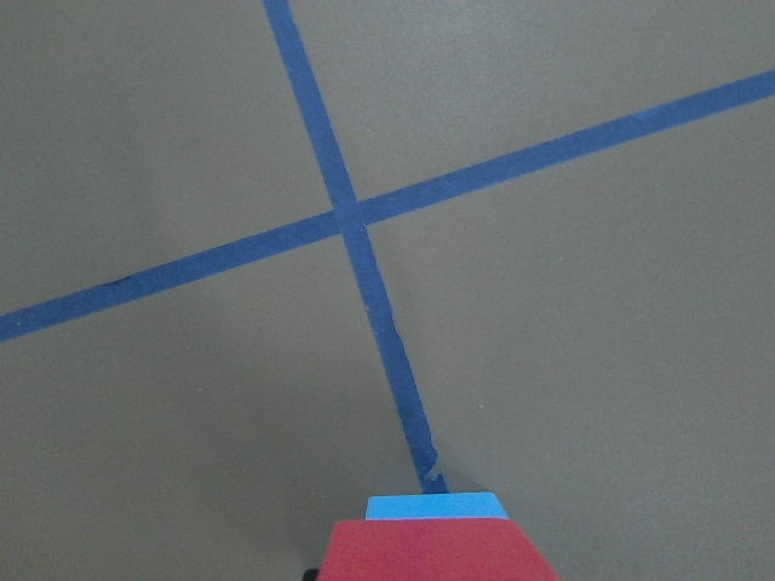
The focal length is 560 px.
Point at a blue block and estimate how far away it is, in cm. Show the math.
Position in the image: (464, 505)
Edge pixels: (367, 505), (501, 505)
Apparent size = 501 - 367 = 134 px
Physical size ≈ 4.9 cm
Depth = focal length · physical size / apparent size = 560 · 4.9 / 134 = 20.5 cm
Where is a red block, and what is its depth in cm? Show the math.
Position in the image: (424, 550)
Edge pixels: (328, 549), (537, 549)
Apparent size = 537 - 328 = 209 px
Physical size ≈ 5.2 cm
Depth = focal length · physical size / apparent size = 560 · 5.2 / 209 = 13.9 cm
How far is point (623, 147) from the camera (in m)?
0.225
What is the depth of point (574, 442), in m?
0.218
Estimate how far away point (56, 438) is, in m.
0.221
